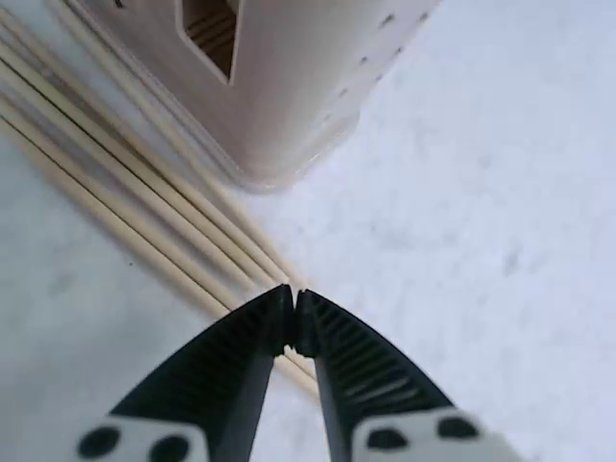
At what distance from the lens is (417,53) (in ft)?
0.71

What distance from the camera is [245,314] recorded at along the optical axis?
119 millimetres

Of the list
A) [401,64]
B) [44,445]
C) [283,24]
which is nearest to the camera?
[283,24]

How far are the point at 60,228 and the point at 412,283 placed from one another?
14.1cm

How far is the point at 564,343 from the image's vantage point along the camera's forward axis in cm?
20.2

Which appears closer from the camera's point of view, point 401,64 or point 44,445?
point 44,445

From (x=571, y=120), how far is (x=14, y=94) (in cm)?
26.1

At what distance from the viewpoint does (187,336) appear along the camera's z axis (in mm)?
163

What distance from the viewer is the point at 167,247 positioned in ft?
0.55

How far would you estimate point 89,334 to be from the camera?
15.5 centimetres

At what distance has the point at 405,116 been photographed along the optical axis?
0.680 feet

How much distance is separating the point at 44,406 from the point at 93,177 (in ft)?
0.27

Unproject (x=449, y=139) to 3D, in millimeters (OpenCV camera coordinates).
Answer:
(65, -45, 211)

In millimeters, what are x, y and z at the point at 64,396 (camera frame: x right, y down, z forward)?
(-87, 57, 150)

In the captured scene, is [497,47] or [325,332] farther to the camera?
[497,47]

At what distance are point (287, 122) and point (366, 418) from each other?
3.54 inches

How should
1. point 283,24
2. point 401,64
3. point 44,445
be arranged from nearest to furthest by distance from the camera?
point 283,24 → point 44,445 → point 401,64

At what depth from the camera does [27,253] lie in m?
0.16

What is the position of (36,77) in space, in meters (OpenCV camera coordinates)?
(-0.109, -0.060, 0.169)

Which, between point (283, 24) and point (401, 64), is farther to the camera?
point (401, 64)

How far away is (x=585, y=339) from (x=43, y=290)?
0.761 feet

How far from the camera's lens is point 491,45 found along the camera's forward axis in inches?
9.09

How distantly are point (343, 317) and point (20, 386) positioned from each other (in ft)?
0.38
